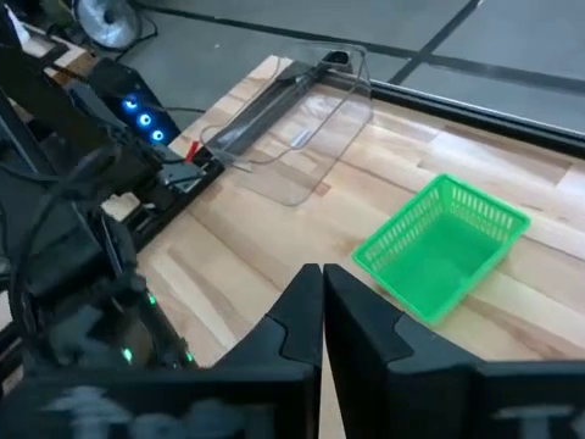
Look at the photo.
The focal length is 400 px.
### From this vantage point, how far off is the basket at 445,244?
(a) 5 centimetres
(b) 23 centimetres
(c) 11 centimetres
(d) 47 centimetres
(d) 47 centimetres

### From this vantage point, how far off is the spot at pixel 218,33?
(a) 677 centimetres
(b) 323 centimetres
(b) 323 centimetres

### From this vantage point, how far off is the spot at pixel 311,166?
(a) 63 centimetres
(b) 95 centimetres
(a) 63 centimetres

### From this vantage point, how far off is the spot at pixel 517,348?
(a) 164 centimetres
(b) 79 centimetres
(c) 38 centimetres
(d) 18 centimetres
(c) 38 centimetres

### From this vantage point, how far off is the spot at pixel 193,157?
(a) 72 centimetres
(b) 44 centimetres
(a) 72 centimetres

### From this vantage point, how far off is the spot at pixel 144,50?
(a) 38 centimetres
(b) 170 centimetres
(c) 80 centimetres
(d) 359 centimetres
(d) 359 centimetres

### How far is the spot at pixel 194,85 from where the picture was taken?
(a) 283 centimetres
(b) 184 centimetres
(a) 283 centimetres

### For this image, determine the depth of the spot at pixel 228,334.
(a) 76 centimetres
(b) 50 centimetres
(b) 50 centimetres

